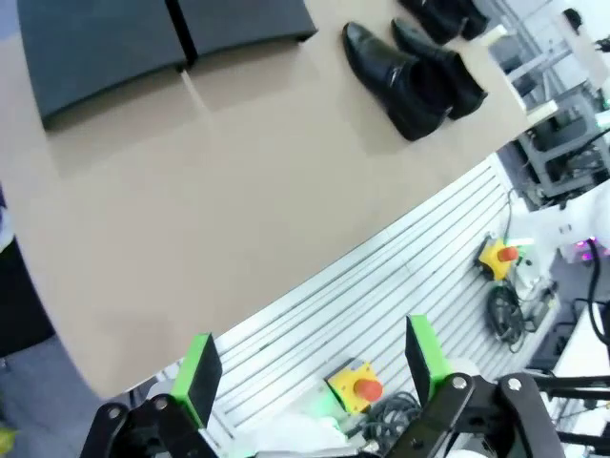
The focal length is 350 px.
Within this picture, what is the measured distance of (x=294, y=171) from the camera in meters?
0.511

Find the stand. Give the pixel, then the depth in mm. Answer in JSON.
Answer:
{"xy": [96, 43], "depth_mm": 345}

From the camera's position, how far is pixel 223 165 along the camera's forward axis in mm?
469

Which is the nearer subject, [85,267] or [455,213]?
[85,267]

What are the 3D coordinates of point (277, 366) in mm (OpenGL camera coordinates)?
(-52, -233, -581)

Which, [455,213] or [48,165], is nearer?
[48,165]

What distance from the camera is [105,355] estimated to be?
35.8 cm

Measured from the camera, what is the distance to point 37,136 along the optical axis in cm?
36.5

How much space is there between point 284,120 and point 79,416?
1.274 meters

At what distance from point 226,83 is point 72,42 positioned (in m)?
0.247

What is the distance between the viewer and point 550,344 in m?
2.040

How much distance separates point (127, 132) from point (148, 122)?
0.033 meters

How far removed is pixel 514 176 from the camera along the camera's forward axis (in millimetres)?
2249

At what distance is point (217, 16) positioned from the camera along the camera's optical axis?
42.9cm

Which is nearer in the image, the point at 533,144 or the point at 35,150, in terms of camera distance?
the point at 35,150

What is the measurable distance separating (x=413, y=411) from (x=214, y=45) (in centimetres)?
75.8

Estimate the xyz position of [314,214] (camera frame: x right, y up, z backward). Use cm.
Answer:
(1.0, 3.0, -50.9)

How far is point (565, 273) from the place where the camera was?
2.328 m
